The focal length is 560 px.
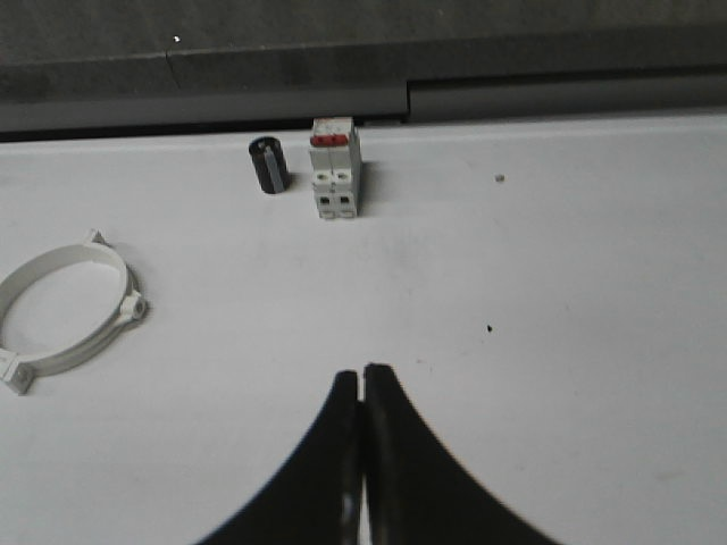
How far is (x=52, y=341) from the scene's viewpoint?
1.458ft

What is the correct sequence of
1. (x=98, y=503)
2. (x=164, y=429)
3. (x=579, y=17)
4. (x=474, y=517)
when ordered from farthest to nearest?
(x=579, y=17) > (x=164, y=429) > (x=98, y=503) > (x=474, y=517)

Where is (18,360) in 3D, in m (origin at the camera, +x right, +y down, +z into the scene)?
(-0.248, 0.074, 0.411)

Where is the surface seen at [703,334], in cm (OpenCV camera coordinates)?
(23.9, 5.2, 39.3)

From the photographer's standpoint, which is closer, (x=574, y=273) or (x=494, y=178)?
(x=574, y=273)

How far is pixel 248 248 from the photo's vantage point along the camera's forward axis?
0.494 m

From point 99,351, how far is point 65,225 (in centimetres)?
16.7

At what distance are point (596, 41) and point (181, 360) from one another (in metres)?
0.443

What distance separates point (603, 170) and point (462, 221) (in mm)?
144

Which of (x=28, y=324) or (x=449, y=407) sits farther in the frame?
(x=28, y=324)

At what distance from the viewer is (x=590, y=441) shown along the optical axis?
0.350 m

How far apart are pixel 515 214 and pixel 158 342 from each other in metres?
0.314

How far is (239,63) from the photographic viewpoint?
0.537 m

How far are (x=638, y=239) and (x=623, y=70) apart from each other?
0.190 m

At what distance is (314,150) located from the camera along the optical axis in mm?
471

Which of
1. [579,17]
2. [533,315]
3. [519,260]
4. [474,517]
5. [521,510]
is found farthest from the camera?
[579,17]

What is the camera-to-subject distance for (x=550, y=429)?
35.7 centimetres

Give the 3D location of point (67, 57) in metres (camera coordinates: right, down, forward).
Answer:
(-0.285, -0.197, 0.550)

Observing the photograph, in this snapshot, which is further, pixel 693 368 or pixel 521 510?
pixel 693 368

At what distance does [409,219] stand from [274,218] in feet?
0.409

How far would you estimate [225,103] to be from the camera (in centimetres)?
59.2

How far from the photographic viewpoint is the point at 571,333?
0.403 meters

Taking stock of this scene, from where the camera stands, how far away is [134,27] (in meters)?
0.576
